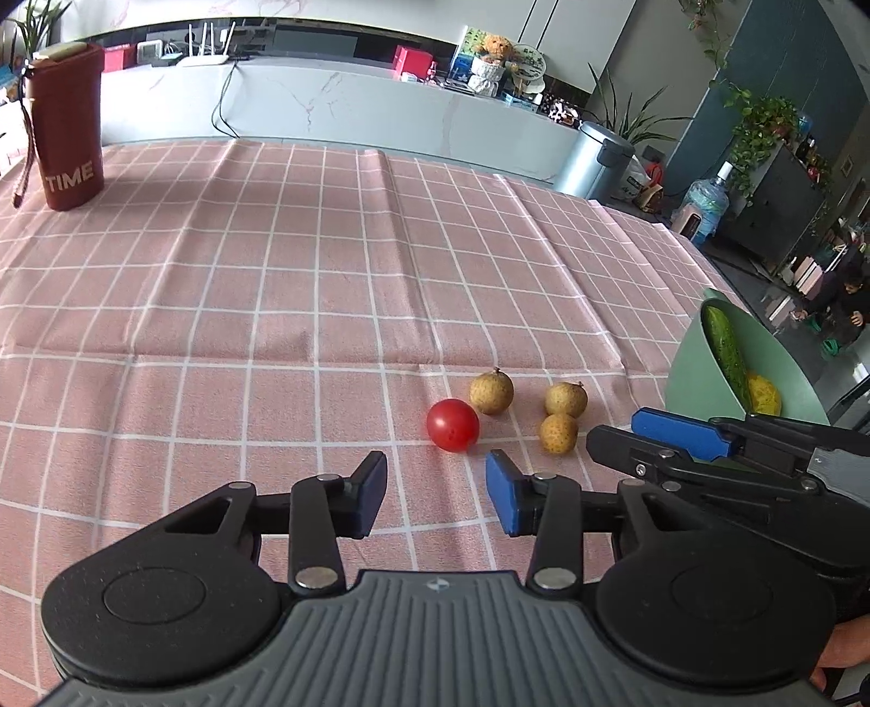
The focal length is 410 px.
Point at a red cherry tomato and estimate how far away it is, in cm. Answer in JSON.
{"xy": [453, 425], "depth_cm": 20.6}
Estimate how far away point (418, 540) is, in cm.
18.0
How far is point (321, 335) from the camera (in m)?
0.242
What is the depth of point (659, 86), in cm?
161.7
